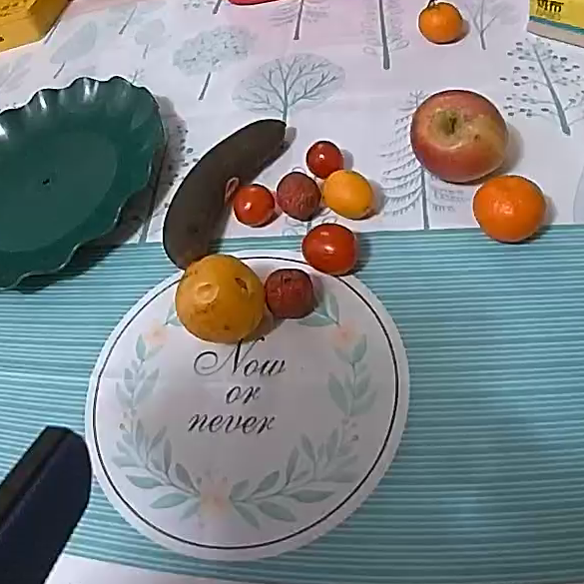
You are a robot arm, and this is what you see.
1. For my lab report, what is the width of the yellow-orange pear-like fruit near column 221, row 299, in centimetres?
~5.4 cm
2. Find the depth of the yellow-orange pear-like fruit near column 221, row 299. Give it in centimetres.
~34.4 cm
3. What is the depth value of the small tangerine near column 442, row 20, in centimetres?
~51.2 cm
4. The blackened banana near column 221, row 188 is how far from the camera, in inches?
~16.9 in
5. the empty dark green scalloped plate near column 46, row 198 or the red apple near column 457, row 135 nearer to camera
the red apple
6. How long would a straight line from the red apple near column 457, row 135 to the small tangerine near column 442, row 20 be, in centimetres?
~17.8 cm
